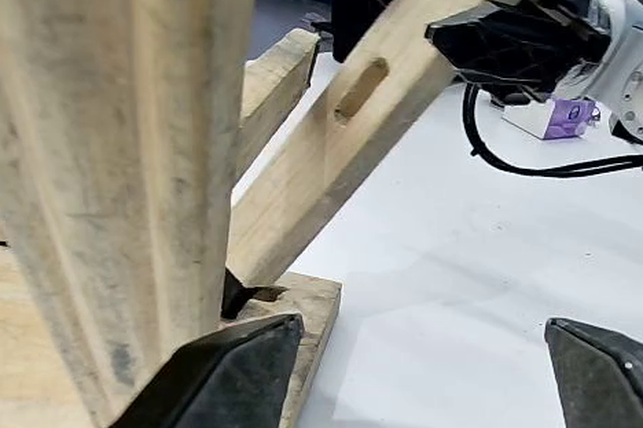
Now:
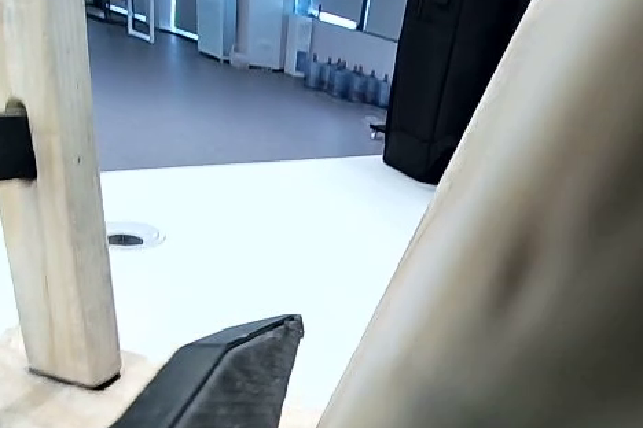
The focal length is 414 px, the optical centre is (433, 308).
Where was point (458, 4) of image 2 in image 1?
out of view
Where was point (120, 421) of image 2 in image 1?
on the gripper
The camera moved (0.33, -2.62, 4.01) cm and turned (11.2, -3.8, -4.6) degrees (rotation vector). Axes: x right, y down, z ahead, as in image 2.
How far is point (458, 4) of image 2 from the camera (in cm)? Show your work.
In image 1: out of view, so can't triangulate
Depth by eye ~ 58.2 cm
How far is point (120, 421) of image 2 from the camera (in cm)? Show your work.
In image 1: it moves with the camera, so can't triangulate
Depth by eye ~ 6.9 cm
